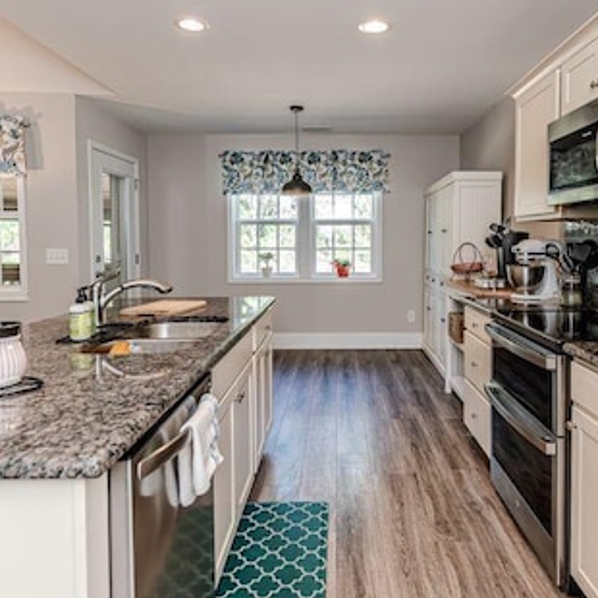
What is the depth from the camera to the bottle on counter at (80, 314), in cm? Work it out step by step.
Edge pixels: (81, 287), (82, 342)
Physical size across the line of sight ~ 20.1 cm
Apparent size = sqrt((82 - 81)**2 + (342 - 287)**2) = 55 px
Focal length ~ 520 px
Distance from the camera = focal length * physical size / apparent size = 520 * 20.1 / 55 = 190.0 cm
